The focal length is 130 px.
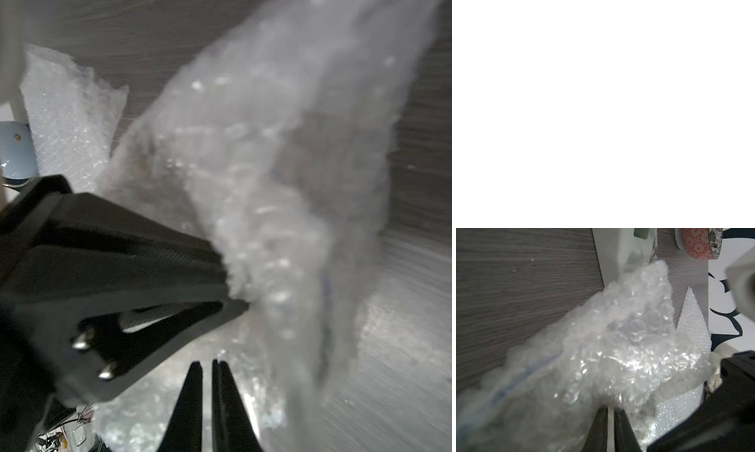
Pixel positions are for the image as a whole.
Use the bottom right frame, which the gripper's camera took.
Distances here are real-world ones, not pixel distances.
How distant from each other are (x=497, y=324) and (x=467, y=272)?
0.027 meters

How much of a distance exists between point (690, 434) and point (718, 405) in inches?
0.88

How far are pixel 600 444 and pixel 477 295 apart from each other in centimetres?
9.6

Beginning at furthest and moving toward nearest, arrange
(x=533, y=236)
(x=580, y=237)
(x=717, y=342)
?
(x=717, y=342) → (x=580, y=237) → (x=533, y=236)

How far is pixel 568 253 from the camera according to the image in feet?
0.339

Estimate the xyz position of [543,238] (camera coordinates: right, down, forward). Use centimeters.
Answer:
(-4.3, -6.5, 9.0)

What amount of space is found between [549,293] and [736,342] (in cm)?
64.3

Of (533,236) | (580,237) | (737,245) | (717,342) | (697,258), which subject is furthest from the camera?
(717,342)

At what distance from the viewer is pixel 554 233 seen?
3.75 inches

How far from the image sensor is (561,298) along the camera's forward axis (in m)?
0.103

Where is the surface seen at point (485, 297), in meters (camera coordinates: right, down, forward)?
(-0.067, -0.022, 0.074)

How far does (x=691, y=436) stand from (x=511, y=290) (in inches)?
5.15

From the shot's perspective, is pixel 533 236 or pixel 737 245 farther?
pixel 737 245

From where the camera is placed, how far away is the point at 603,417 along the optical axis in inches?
3.11

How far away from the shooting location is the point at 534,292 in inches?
3.54

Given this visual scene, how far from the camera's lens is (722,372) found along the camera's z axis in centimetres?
10.1

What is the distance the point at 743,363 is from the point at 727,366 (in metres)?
0.010

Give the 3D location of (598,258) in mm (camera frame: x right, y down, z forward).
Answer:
(-6, -71, 120)

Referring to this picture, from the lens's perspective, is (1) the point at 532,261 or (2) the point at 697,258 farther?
(2) the point at 697,258

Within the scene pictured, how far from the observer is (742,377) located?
7.9 cm

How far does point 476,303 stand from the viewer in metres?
0.072

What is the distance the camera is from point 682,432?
0.073 meters
